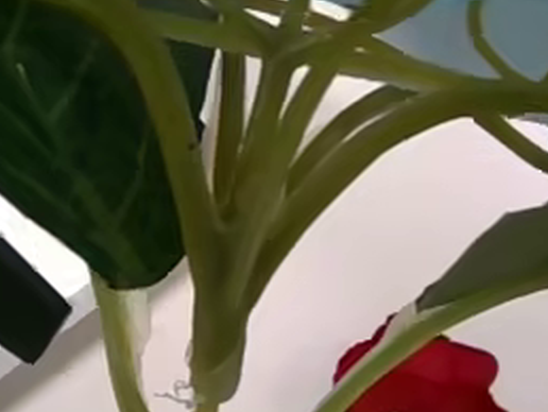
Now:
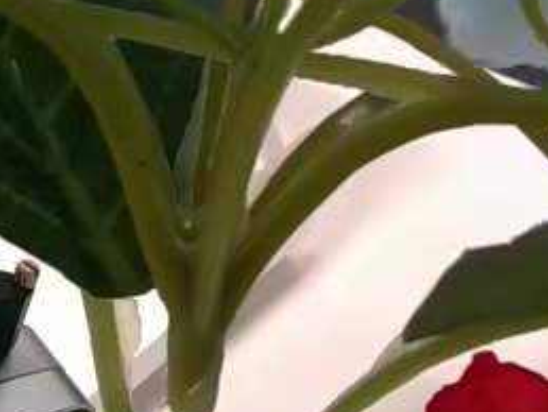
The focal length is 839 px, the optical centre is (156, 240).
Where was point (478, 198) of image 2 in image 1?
[408, 167]
